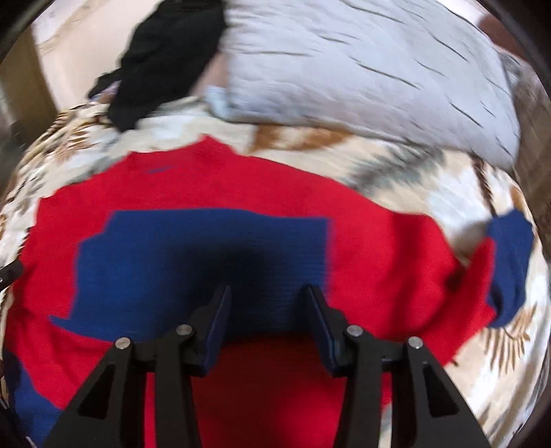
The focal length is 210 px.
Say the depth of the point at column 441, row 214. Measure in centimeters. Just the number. 16.0
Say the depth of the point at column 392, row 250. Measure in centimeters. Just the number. 13.9
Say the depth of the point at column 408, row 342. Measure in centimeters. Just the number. 6.3
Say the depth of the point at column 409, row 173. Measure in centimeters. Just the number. 19.7
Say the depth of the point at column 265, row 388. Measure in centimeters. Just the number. 9.9
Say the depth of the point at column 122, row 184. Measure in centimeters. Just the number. 18.6
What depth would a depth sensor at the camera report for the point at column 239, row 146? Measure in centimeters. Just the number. 22.1
